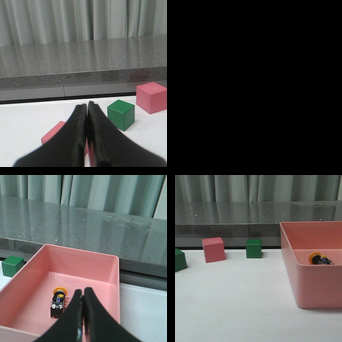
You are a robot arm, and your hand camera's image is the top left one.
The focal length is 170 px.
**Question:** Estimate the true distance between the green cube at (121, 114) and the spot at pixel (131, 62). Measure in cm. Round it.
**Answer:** 24 cm.

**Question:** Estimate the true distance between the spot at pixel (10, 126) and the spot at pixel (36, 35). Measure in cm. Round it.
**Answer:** 82 cm.

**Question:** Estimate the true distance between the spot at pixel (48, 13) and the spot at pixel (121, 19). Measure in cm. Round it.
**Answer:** 47 cm.

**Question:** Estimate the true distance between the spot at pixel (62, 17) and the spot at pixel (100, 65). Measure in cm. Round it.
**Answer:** 65 cm.

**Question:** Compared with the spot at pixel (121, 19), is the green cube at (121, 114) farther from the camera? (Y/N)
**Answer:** N.

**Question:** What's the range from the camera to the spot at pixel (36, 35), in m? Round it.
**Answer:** 1.15 m.

